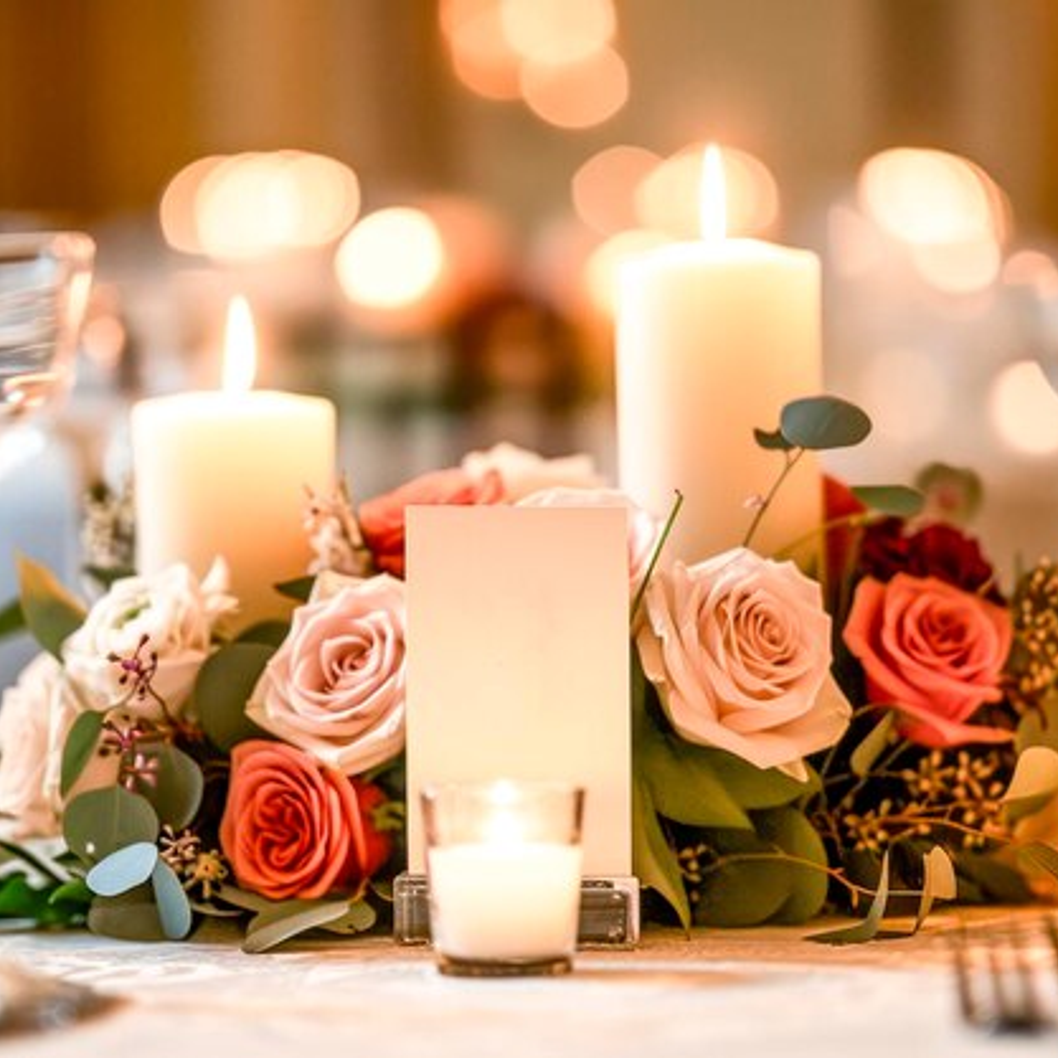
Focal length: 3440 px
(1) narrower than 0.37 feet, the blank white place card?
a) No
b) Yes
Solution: b
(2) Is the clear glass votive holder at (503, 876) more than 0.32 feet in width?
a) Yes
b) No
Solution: b
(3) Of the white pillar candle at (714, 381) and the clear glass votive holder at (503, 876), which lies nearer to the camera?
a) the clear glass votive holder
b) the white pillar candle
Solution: a
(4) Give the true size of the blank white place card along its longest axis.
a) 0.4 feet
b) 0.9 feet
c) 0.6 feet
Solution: a
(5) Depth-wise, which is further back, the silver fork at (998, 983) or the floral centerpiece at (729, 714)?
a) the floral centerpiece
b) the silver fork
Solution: a
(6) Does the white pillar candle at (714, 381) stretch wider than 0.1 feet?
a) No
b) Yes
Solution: b
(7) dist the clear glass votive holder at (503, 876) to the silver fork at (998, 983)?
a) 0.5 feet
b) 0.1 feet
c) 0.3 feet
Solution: a
